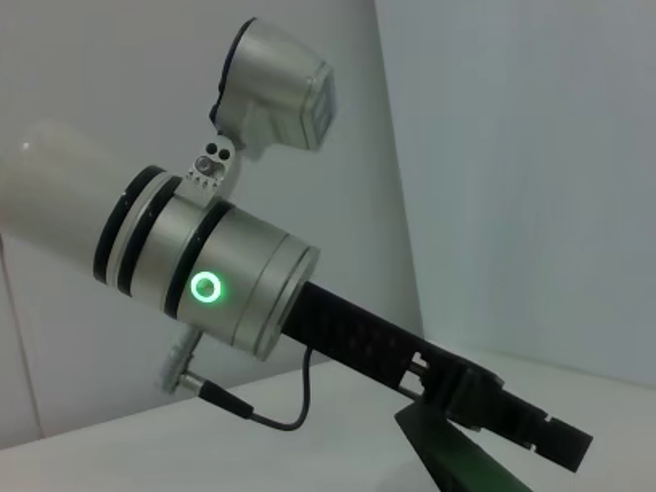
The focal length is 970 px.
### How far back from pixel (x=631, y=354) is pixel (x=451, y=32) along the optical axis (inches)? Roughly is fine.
approximately 5 inches

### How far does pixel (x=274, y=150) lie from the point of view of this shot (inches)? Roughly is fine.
approximately 36 inches

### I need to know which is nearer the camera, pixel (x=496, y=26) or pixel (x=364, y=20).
pixel (x=496, y=26)

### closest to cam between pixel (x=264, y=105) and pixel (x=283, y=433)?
pixel (x=264, y=105)

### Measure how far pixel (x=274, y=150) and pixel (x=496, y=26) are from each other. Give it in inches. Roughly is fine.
approximately 9 inches

